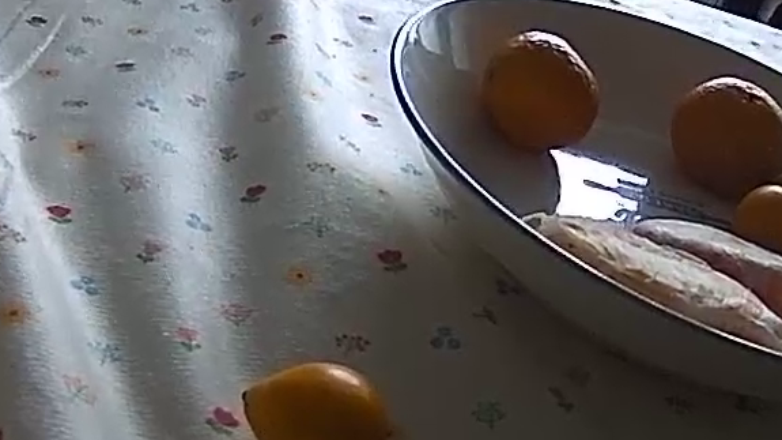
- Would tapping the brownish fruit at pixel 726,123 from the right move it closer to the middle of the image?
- yes
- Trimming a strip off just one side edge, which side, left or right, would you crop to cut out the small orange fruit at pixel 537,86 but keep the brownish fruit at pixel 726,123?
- left
